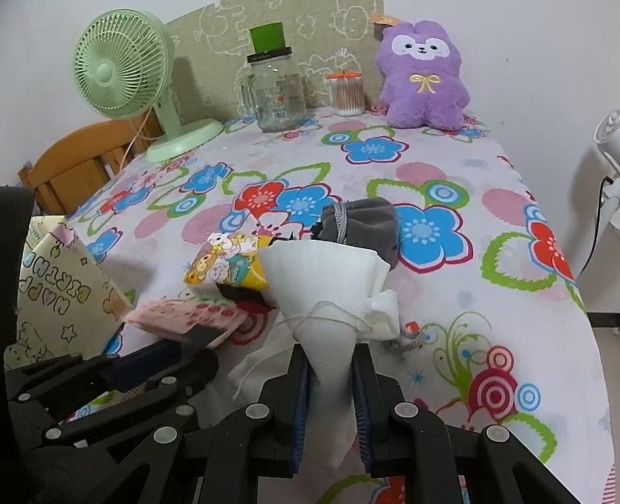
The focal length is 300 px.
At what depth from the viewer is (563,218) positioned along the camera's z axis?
0.540 m

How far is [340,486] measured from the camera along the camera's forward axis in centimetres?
10.4

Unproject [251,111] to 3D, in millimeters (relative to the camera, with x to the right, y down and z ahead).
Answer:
(-130, -309, 598)

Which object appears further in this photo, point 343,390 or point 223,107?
point 223,107

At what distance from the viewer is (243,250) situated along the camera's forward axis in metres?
0.206

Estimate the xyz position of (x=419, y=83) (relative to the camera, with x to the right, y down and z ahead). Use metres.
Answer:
(0.153, -0.248, 0.362)

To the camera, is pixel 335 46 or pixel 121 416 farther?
pixel 335 46

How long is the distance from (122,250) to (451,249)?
326 mm

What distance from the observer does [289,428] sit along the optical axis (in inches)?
2.71

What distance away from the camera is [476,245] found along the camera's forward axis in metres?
0.202

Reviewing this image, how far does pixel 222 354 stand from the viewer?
0.170 metres

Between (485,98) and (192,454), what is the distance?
0.638m

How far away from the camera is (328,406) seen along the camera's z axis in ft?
0.345

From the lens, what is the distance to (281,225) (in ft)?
0.852

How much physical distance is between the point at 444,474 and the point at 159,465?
66 millimetres

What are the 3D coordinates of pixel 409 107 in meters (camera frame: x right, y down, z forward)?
(0.139, -0.212, 0.380)

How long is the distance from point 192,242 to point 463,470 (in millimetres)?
269

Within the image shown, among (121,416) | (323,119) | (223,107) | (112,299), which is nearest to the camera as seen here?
(121,416)

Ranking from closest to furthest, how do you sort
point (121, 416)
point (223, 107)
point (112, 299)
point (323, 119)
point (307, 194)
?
1. point (121, 416)
2. point (112, 299)
3. point (307, 194)
4. point (323, 119)
5. point (223, 107)

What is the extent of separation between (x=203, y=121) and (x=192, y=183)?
28.1 cm

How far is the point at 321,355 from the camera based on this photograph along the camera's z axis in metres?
0.103

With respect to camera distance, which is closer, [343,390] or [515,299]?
[343,390]

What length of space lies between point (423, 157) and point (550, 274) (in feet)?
0.668
